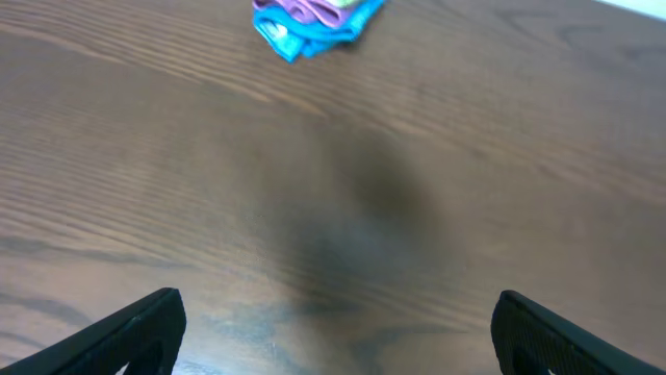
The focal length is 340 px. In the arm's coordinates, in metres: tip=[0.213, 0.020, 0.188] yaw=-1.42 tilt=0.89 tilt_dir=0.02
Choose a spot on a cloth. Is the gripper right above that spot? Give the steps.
Cloth: at (295, 38)
Where the gripper would land: (293, 329)
Error right in the image: about -0.018 m
Error up in the image: about 0.295 m
Image right, in the arm's axes = (cos(yaw), sin(yaw)) = (cos(-1.42), sin(-1.42)) = (0.150, -0.989)
Image up, in the arm's axes = (-sin(yaw), cos(yaw)) = (0.989, 0.150)
Move = error right * image right + error up * image up = -0.018 * (0.150, -0.989) + 0.295 * (0.989, 0.150) = (0.289, 0.062) m
New position = tip + move = (0.213, 0.020) + (0.289, 0.062) = (0.502, 0.082) m
Length of the move = sqrt(0.289^2 + 0.062^2) = 0.296 m
Lined up (within 0.02 m)? 0.296 >= 0.02, so no
